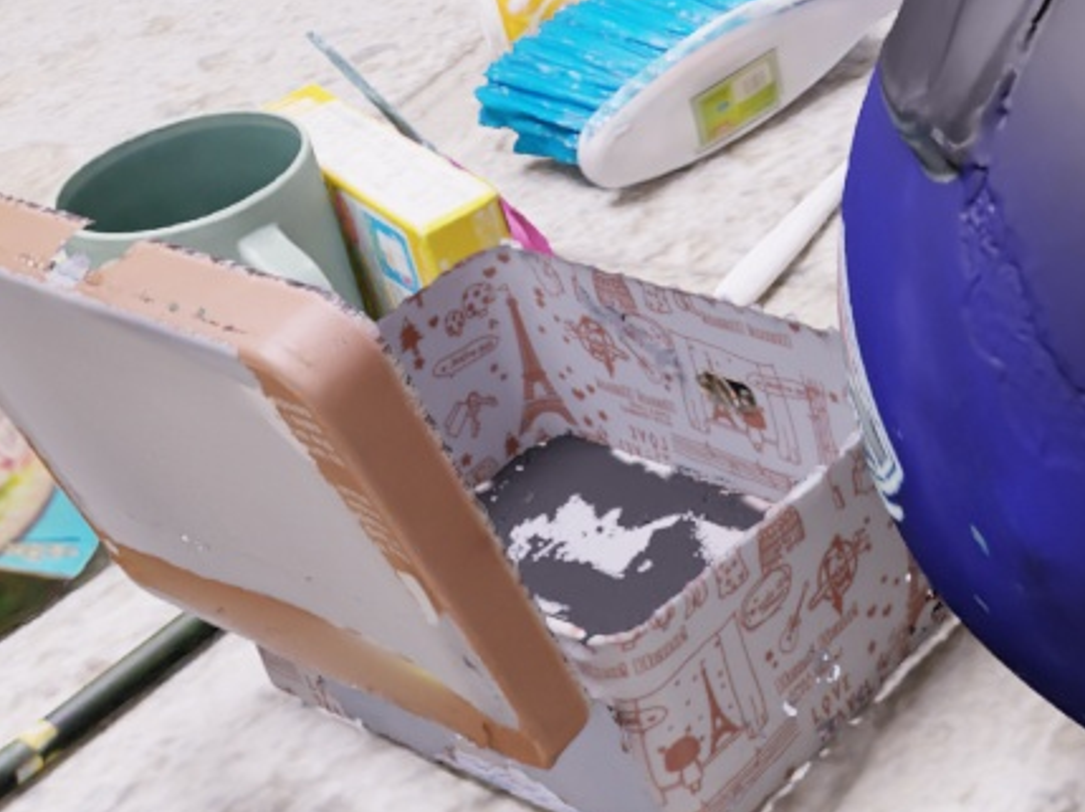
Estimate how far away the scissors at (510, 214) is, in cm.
79.9
